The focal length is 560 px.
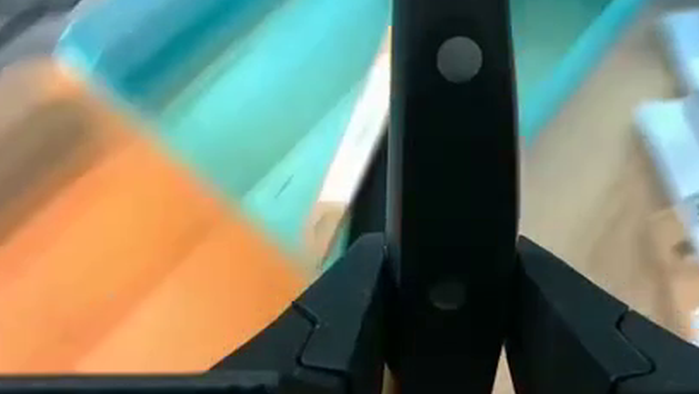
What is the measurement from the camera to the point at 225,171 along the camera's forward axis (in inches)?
11.41

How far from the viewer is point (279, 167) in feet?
0.941

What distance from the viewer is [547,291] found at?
7.8 centimetres

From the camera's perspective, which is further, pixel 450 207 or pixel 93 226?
pixel 93 226

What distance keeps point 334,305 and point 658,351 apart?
40mm

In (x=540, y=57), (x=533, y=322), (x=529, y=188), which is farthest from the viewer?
(x=540, y=57)

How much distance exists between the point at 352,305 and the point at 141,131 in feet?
0.587

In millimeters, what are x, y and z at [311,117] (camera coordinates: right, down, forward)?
(-20, -42, 300)

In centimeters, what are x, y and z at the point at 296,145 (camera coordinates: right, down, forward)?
(-2.7, -2.7, 29.2)

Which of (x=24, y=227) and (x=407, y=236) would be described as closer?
(x=407, y=236)

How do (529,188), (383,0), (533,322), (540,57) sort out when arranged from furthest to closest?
(383,0) → (540,57) → (529,188) → (533,322)

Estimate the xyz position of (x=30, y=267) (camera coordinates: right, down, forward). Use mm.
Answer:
(-151, 33, 275)

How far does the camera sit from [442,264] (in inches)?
3.36

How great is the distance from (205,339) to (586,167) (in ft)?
0.641

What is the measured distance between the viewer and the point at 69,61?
0.249 meters

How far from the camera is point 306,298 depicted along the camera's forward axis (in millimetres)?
80

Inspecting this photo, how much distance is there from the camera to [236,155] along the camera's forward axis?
293mm

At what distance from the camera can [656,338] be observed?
6.5cm

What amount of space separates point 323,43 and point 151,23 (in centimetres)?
9.3

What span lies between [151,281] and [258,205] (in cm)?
5.9

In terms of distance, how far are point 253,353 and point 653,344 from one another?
1.83 inches

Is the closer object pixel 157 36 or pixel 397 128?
pixel 397 128

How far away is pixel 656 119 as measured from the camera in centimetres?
26.3
